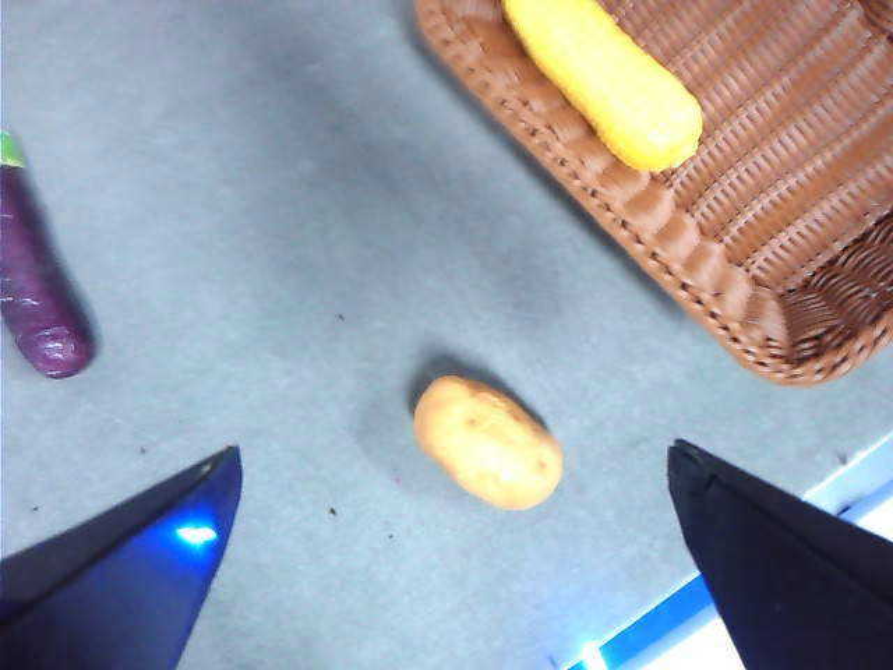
One person says the yellow corn cob is left of the slim dark purple eggplant in the camera view; another says right. Which word did the mistaken person use: left or right?
Left
Using only one horizontal arrow key, which one, right or left, walks a crosshair from the yellow corn cob onto the slim dark purple eggplant?
Left
